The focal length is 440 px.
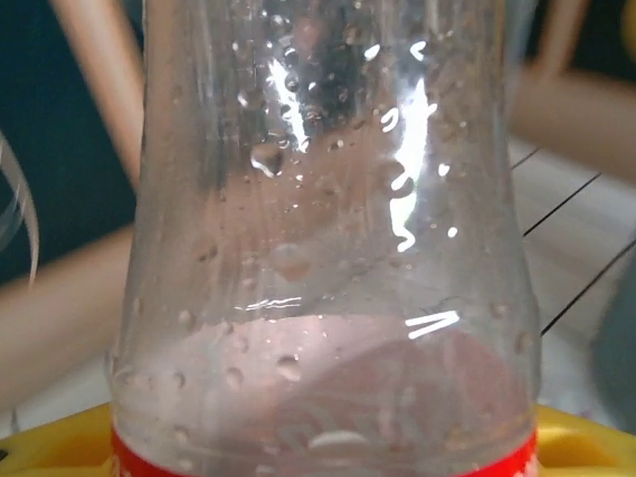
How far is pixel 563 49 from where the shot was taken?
2.238ft

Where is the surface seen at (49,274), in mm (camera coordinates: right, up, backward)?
(-275, -37, -447)

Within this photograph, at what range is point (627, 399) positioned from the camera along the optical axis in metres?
0.372

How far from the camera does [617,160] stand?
0.691 metres

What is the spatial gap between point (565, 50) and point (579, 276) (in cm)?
37.6

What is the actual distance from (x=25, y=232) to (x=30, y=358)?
156 millimetres

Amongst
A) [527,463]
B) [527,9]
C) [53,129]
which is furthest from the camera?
[527,9]

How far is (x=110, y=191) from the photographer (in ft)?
1.467

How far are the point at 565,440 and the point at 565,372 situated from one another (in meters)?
0.431

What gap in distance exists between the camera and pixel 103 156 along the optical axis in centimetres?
42.7

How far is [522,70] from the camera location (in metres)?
0.747

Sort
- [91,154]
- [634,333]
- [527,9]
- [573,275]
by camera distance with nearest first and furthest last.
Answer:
1. [634,333]
2. [91,154]
3. [573,275]
4. [527,9]

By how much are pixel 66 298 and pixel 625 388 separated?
54.7 centimetres

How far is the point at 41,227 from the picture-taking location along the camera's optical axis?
421mm

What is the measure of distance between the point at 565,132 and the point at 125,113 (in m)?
0.677

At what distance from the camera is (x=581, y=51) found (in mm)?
665

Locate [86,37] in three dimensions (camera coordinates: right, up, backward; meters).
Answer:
(-0.195, 0.170, -0.371)

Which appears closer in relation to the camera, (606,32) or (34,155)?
(34,155)

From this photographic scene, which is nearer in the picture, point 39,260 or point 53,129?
point 53,129

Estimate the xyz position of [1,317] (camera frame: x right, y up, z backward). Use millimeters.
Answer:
(-318, -80, -436)

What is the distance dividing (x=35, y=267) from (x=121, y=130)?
0.162 metres

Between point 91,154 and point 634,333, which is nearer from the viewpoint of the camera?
point 634,333

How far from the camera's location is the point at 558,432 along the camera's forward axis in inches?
2.77
